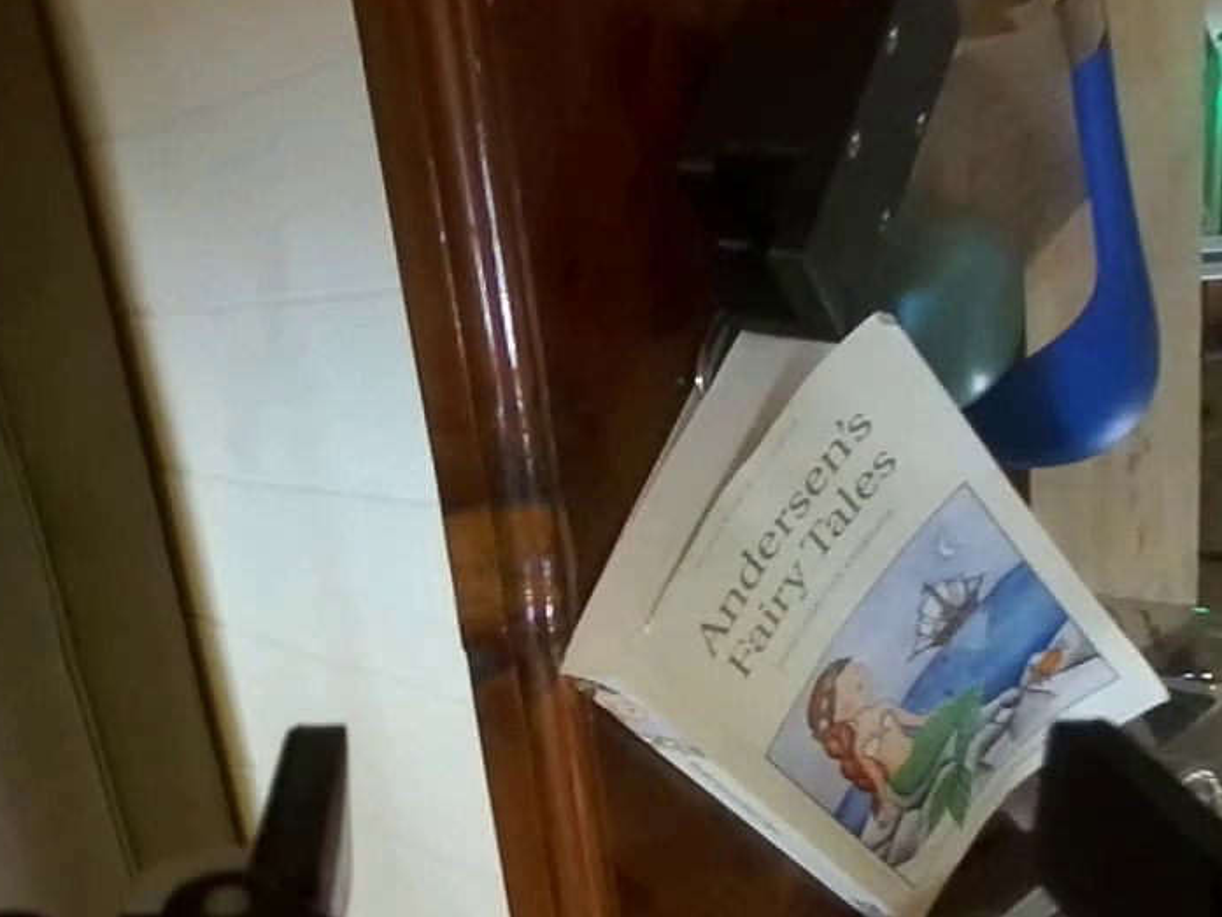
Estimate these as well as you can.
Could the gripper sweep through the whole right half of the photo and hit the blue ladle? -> yes
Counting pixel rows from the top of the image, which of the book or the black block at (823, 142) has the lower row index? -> the black block
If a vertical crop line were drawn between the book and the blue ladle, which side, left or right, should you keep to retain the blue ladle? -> right
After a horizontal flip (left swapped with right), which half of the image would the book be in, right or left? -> left
